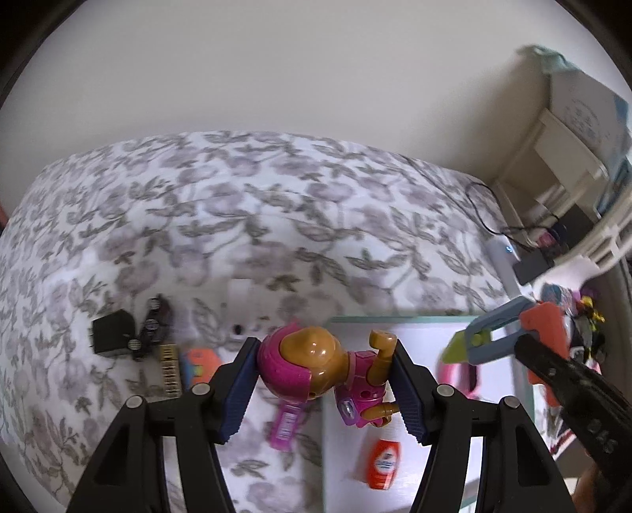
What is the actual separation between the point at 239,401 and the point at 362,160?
1.367 feet

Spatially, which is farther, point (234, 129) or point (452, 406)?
point (234, 129)

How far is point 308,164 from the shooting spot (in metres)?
0.36

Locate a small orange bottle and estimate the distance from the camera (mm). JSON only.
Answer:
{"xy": [382, 463], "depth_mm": 167}

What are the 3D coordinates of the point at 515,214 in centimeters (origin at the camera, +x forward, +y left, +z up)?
(42.8, -46.7, 14.9)

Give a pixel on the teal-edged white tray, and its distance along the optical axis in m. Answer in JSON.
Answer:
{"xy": [399, 319], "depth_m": 0.233}

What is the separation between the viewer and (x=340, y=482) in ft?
0.55

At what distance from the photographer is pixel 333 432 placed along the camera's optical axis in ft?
0.63

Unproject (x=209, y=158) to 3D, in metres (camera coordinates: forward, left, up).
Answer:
(0.336, 0.183, 0.196)

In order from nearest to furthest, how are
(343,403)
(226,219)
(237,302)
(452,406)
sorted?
(452,406), (343,403), (237,302), (226,219)

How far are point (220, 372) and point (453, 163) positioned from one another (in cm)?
60.6

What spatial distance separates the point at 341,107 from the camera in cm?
37.1

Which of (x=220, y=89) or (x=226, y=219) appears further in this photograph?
(x=220, y=89)

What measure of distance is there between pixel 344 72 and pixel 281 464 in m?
0.55

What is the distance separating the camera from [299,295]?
0.836 ft

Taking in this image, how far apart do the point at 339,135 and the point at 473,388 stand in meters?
0.47

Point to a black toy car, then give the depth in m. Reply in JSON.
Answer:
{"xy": [156, 321], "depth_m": 0.187}

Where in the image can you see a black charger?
[112, 333]

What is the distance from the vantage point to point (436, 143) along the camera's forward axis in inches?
16.89

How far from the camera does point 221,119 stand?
0.37 m

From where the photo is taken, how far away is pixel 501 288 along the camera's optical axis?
316 millimetres

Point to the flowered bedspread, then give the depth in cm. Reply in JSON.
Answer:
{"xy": [237, 221], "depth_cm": 28.3}
